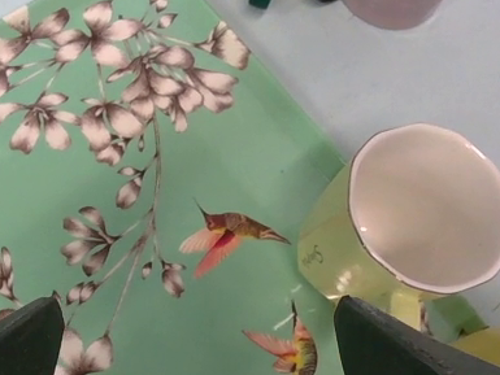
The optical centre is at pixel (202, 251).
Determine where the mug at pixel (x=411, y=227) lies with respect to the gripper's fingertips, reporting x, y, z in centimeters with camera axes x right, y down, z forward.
(12.9, -3.1, 16.0)
